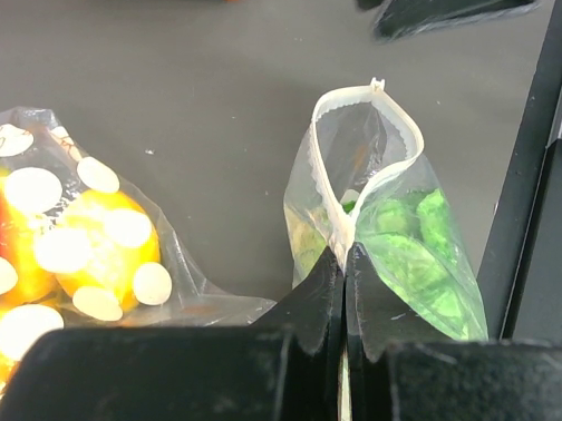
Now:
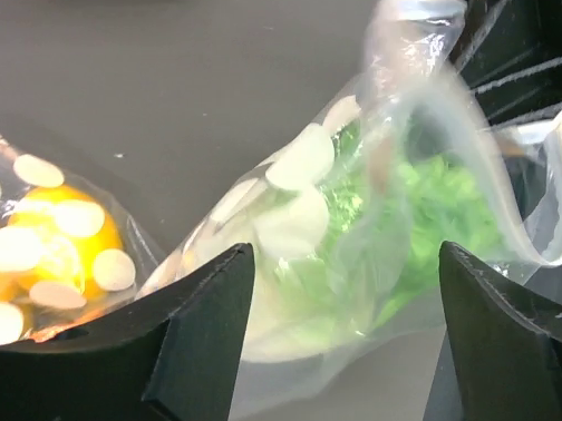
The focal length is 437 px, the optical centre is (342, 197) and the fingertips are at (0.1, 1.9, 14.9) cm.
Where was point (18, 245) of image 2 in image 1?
[69, 247]
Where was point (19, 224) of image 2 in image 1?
[75, 226]
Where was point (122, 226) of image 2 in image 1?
[163, 240]
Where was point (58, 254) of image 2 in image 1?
[104, 261]
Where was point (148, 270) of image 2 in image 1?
[184, 287]
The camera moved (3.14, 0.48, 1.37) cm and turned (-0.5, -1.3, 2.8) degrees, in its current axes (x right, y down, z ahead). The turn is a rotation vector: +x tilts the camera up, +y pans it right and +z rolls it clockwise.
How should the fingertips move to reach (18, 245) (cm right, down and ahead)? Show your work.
In image 1: (69, 247)
Lens distortion: small
Corrected for the turn = (69, 247) rotated by (0.5, 1.3, -2.8) degrees = (85, 255)
Disparity in x = 85 - 18 = 67 px
Pixels from centre = 85 - 342 = -257 px
Depth = (focal length * move right - pixels from centre * move ahead) / disparity = (437 * 3.14 - (-257) * 1.37) / 67 = (1372.18 - (-352.09)) / 67 = 1724.27 / 67 = 25.7 cm
Right of the camera: about -19.4 cm
Down from the camera: about 2.9 cm
From the fingertips = (right, down, depth) - fingertips = (-19.4, 2.9, 25.7) - (0.1, 1.9, 14.9) = (-19.5, 1.0, 10.8) cm
Between the fingers? no
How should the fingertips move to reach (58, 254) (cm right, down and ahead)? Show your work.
In image 1: (104, 261)
Lens distortion: small
Corrected for the turn = (104, 261) rotated by (0.5, 1.3, -2.8) degrees = (120, 268)
Disparity in x = 120 - 58 = 62 px
Pixels from centre = 120 - 342 = -222 px
Depth = (focal length * move right - pixels from centre * move ahead) / disparity = (437 * 3.14 - (-222) * 1.37) / 62 = (1372.18 - (-304.14)) / 62 = 1676.32 / 62 = 27.0 cm
Right of the camera: about -17.8 cm
Down from the camera: about 3.5 cm
From the fingertips = (right, down, depth) - fingertips = (-17.8, 3.5, 27.0) - (0.1, 1.9, 14.9) = (-17.9, 1.6, 12.1) cm
Between the fingers? no
